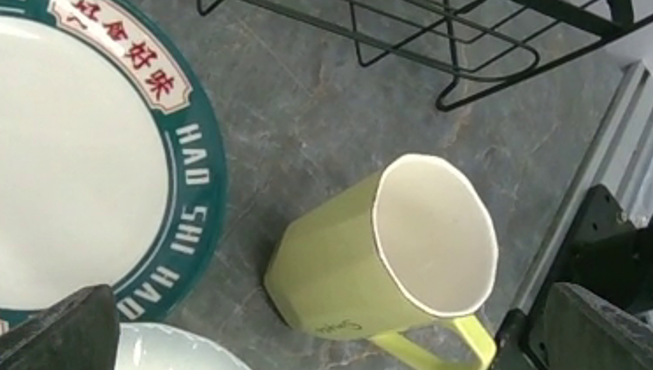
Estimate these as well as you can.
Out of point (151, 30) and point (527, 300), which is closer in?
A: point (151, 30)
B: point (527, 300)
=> A
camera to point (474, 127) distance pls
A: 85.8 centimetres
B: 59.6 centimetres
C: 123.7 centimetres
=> B
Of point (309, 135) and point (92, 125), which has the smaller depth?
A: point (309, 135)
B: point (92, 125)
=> B
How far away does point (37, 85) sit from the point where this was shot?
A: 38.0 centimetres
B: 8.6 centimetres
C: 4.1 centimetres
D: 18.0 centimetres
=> A
